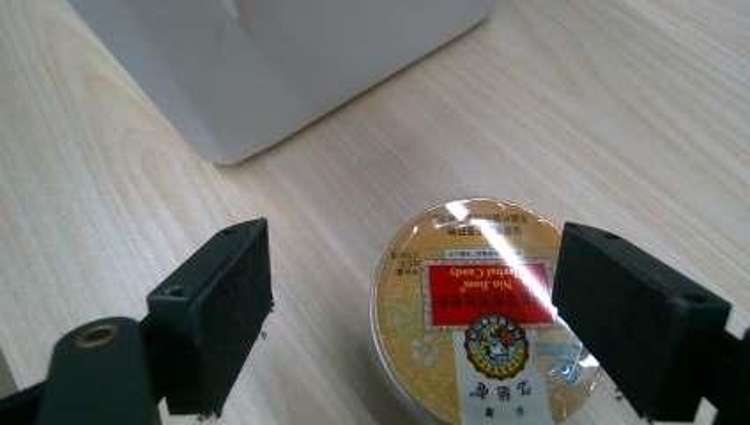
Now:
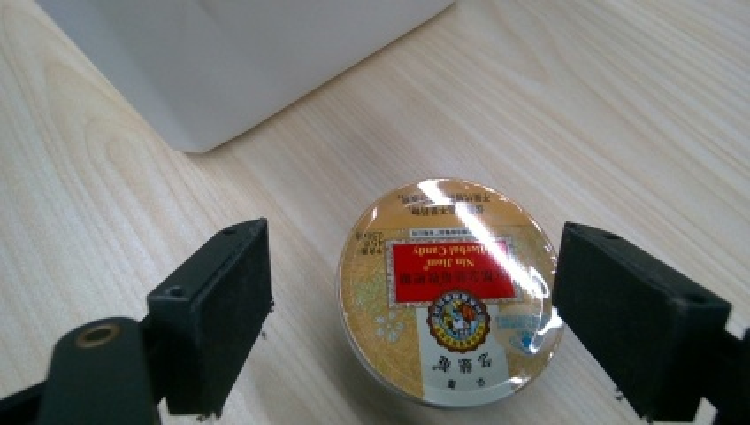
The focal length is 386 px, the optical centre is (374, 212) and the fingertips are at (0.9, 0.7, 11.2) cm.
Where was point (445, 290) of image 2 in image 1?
[482, 313]
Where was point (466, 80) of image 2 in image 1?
[499, 95]
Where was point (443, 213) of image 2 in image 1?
[479, 234]
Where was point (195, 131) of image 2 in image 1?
[225, 143]
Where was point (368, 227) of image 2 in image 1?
[404, 247]
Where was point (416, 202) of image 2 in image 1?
[452, 222]
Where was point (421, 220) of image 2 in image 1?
[458, 241]
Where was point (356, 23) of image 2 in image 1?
[390, 38]
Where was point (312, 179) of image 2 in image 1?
[343, 194]
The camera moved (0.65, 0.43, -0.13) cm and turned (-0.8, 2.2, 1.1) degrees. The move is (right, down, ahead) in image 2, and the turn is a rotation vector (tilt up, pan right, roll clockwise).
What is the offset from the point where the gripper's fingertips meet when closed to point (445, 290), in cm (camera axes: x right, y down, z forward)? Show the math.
Same point in image 1: (482, 313)
Lens distortion: small
With the camera's turn undone = (482, 313) rotated by (0.8, -2.2, -1.1) degrees = (468, 304)
Parallax in x = 468 − 445 = 23 px
Pixels from centre = 468 − 374 = 94 px
Depth = (focal length × move right − pixels from centre × move ahead) / parallax = (386 × 0.65 − 94 × (-0.13)) / 23 = (250.9 − (-12.22)) / 23 = 263.12 / 23 = 11.4 cm
Right of the camera = (x − centre x) × depth / focal length = (445 − 374) × 11.4 / 386 = 2.1 cm
Down from the camera = (y − centre y) × depth / focal length = (290 − 212) × 11.4 / 386 = 2.3 cm
Offset = (right, down, depth) − fingertips = (2.1, 2.3, 11.4) − (0.9, 0.7, 11.2) = (1.2, 1.6, 0.2) cm
Between the fingers? maybe
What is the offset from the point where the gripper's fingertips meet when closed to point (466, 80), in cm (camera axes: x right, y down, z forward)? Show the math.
Same point in image 1: (499, 95)
Lens distortion: small
With the camera's turn undone = (499, 95) rotated by (0.8, -2.2, -1.1) degrees = (481, 88)
Parallax in x = 481 − 466 = 15 px
Pixels from centre = 481 − 374 = 107 px
Depth = (focal length × move right − pixels from centre × move ahead) / parallax = (386 × 0.65 − 107 × (-0.13)) / 15 = (250.9 − (-13.91)) / 15 = 264.81 / 15 = 17.7 cm
Right of the camera = (x − centre x) × depth / focal length = (466 − 374) × 17.7 / 386 = 4.2 cm
Down from the camera = (y − centre y) × depth / focal length = (80 − 212) × 17.7 / 386 = -6.1 cm
Offset = (right, down, depth) − fingertips = (4.2, -6.1, 17.7) − (0.9, 0.7, 11.2) = (3.3, -6.8, 6.5) cm
Between the fingers? no
